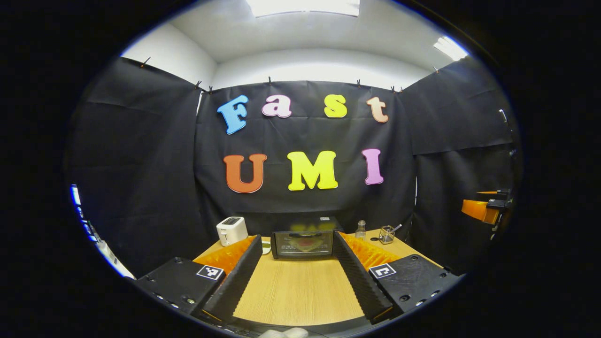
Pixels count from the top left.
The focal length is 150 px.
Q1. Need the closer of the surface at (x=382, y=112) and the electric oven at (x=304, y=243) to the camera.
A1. the electric oven at (x=304, y=243)

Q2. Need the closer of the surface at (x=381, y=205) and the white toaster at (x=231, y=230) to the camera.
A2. the white toaster at (x=231, y=230)

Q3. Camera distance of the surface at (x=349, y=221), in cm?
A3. 100.8cm

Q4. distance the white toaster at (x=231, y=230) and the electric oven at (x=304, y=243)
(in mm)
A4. 399mm

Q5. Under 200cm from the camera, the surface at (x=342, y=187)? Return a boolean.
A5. true

